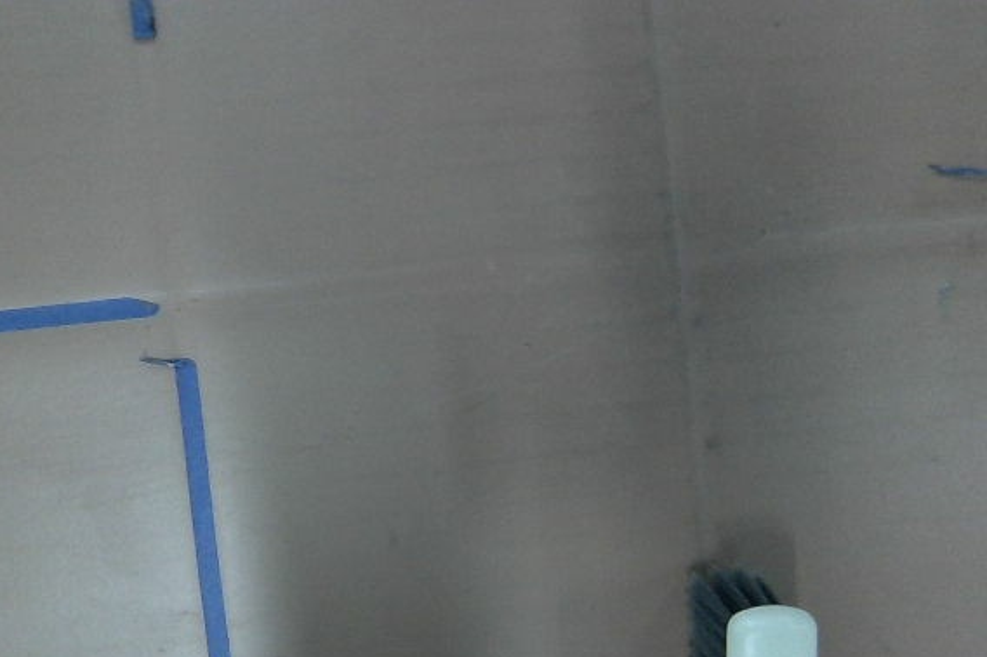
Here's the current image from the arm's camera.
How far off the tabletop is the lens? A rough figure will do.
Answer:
Around 383 mm.
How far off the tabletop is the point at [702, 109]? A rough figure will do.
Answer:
Around 0 mm.
